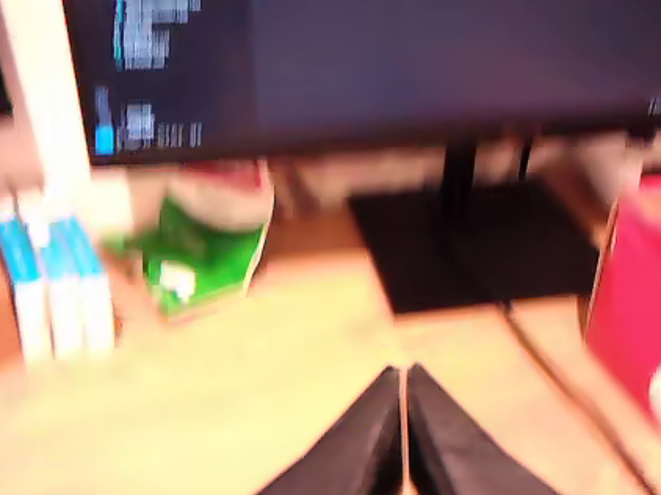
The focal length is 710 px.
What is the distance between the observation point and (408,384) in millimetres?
122

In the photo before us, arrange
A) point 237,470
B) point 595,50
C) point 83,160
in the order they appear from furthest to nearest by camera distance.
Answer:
point 83,160 → point 595,50 → point 237,470

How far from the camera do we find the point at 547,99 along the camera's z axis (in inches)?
18.02

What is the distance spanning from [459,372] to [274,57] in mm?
223

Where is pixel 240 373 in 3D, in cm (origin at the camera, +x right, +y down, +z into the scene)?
(-5.5, 7.8, 44.5)

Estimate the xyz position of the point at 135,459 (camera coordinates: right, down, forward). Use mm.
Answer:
(-103, 113, 391)

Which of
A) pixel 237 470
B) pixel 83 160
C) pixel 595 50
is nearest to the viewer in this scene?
pixel 237 470

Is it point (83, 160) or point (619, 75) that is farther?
point (83, 160)

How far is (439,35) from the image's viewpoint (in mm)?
426

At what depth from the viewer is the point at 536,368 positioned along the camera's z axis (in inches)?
17.46

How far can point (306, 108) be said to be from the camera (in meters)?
0.433

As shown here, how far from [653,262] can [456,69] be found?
0.545 feet

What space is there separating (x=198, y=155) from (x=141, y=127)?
3.6 centimetres

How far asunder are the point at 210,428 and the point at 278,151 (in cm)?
17.1

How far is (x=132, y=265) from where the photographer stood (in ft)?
1.721

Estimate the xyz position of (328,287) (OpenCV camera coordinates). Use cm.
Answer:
(-0.2, 2.9, 52.0)

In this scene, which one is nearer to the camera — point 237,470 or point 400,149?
point 237,470

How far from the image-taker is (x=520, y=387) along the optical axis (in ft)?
1.411

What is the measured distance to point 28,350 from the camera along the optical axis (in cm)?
45.5

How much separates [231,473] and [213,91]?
214 mm

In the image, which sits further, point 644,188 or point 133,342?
point 133,342

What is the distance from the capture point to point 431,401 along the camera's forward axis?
0.371 feet

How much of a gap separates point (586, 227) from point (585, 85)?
0.156m
